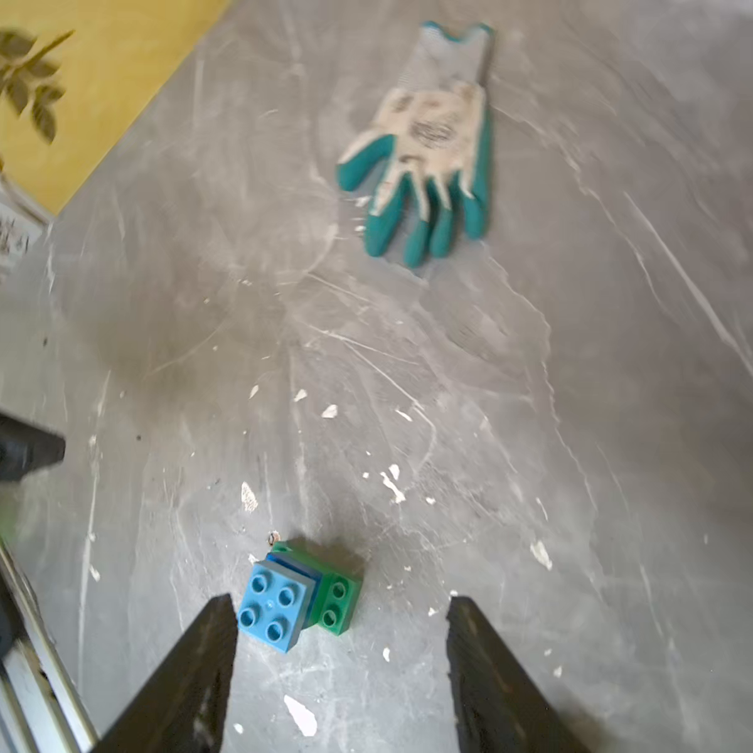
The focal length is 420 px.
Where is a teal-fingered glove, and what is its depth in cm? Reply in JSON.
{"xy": [428, 129], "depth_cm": 36.1}
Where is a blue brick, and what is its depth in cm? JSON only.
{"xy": [278, 594], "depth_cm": 22.8}
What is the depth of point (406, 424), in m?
0.311
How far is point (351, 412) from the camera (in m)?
0.326
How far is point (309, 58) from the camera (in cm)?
46.8
